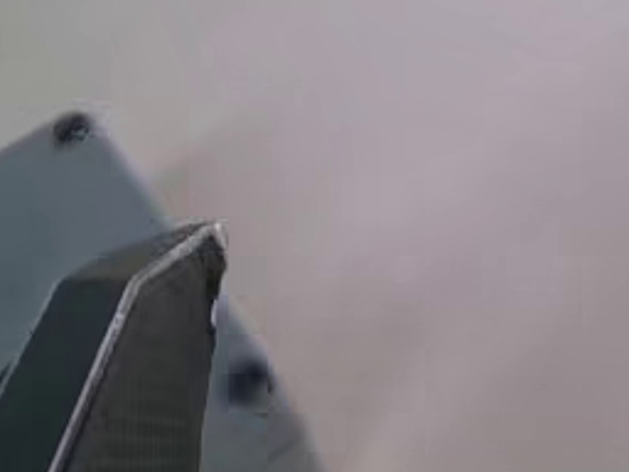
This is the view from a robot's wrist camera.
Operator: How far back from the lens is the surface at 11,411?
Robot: approx. 0.068 m
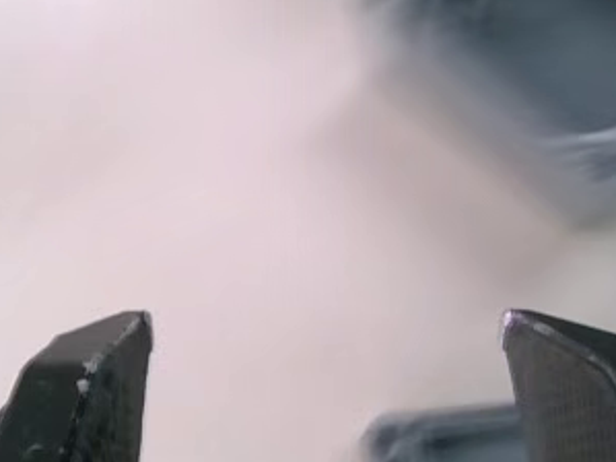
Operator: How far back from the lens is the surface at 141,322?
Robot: approx. 0.094 m
